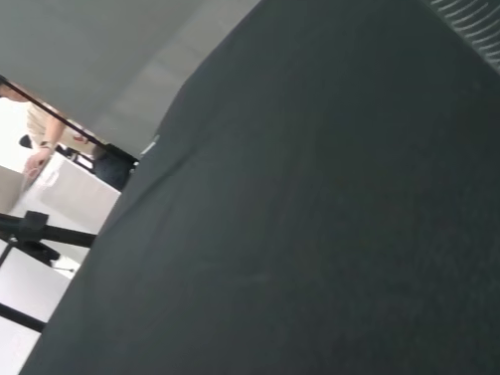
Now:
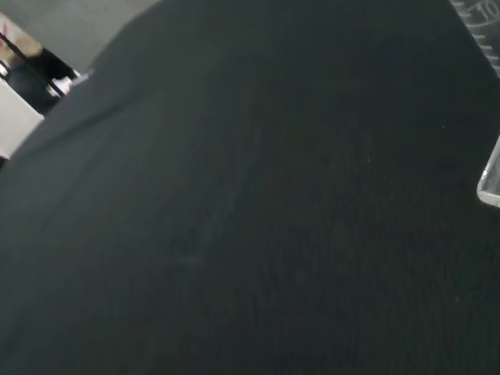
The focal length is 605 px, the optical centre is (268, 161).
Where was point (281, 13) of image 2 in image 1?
[315, 33]
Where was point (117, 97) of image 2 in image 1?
[181, 153]
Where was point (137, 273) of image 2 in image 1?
[217, 304]
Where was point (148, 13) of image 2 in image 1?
[199, 72]
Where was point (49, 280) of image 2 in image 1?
[142, 332]
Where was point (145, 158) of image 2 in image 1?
[212, 199]
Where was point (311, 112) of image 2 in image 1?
[354, 112]
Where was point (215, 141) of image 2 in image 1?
[271, 165]
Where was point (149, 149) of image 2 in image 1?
[214, 190]
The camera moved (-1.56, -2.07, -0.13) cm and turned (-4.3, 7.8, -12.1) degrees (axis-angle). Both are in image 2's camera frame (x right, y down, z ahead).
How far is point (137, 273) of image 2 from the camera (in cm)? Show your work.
Same point in image 1: (217, 304)
Lens distortion: small
With the camera's turn undone = (217, 304) rotated by (4.3, -7.8, 12.1) degrees = (110, 237)
Shift in y = 237 − 273 = -36 px
Pixels from centre = 237 − 161 = 76 px
Depth = (focal length × move down − pixels from centre × move ahead) ÷ shift = (605 × (-2.07) − 76 × (-0.13)) ÷ (-36) = (-1252.35 − (-9.88)) ÷ (-36) = -1242.47 ÷ (-36) = 34.5 cm
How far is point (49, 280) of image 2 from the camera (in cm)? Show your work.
Same point in image 1: (142, 332)
Lens distortion: small
With the camera's turn undone = (142, 332) rotated by (4.3, -7.8, 12.1) degrees = (27, 251)
Shift in y = 251 − 280 = -29 px
Pixels from centre = 251 − 161 = 90 px
Depth = (focal length × move down − pixels from centre × move ahead) ÷ shift = (605 × (-2.07) − 90 × (-0.13)) ÷ (-29) = (-1252.35 − (-11.7)) ÷ (-29) = -1240.65 ÷ (-29) = 42.8 cm
